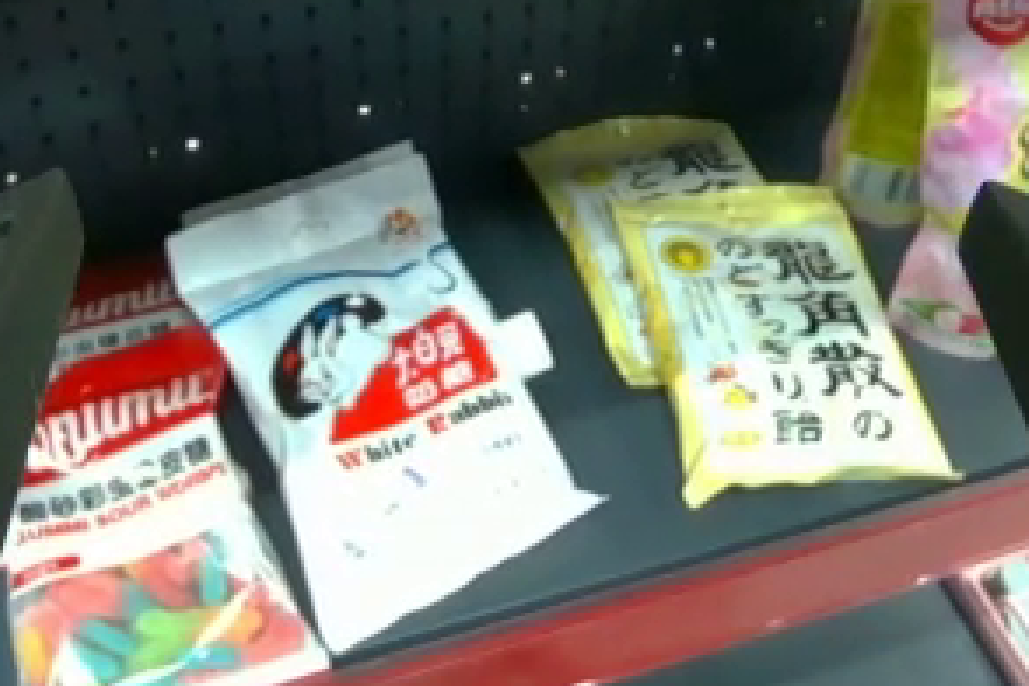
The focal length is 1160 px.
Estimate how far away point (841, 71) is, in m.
0.743
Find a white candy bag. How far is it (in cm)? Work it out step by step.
Pixel: (323, 281)
Endpoints: (273, 203), (467, 583)
Size in pixels = sqrt((467 - 273)^2 + (583 - 203)^2) = 427 px
True size: about 21.4 cm
Distance from the camera = focal length * true size / size in pixels = 1160 * 21.4 / 427 = 58.1 cm
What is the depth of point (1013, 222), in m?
0.124
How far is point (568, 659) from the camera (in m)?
0.525
